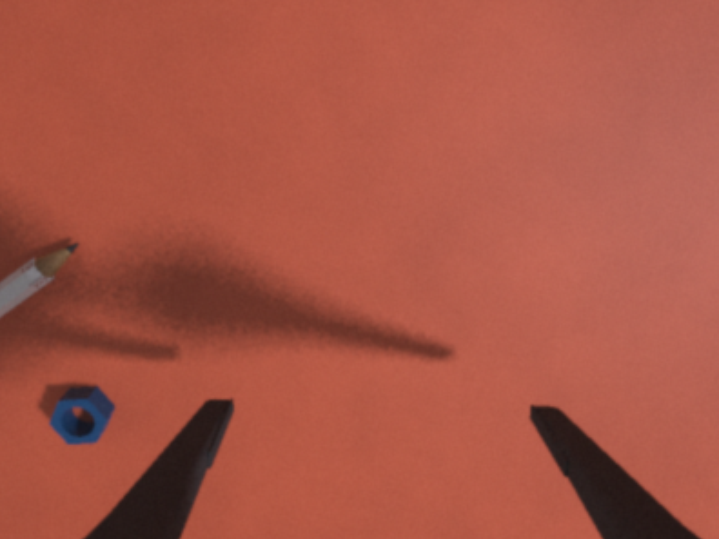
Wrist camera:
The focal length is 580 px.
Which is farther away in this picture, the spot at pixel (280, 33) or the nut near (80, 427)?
nut near (80, 427)
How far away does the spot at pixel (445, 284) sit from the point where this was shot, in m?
0.186
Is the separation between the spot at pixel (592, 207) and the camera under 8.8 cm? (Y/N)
N
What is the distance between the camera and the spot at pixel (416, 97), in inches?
6.6
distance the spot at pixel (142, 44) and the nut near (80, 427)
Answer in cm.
12.4
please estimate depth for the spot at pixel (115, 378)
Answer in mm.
191
